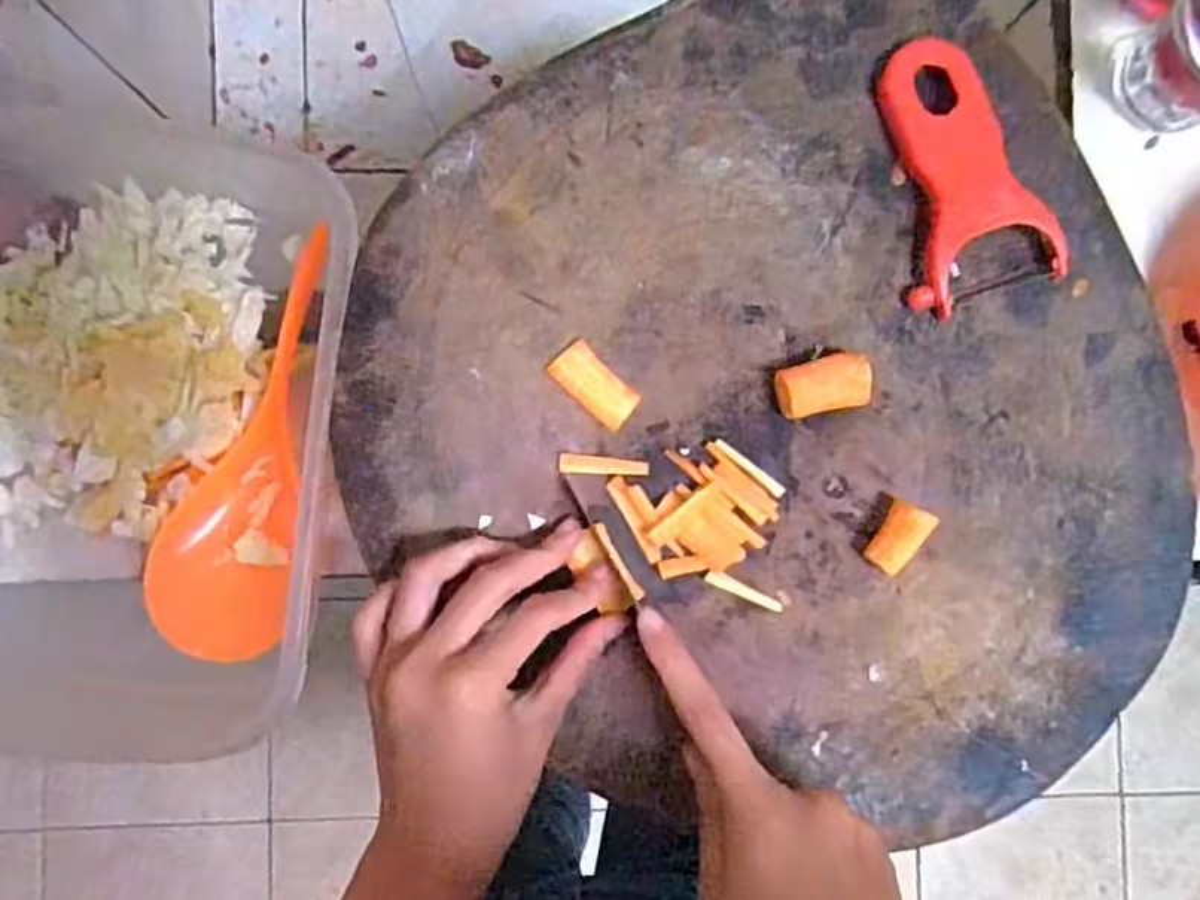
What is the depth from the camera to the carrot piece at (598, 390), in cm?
35.3
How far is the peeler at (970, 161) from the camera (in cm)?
35.6
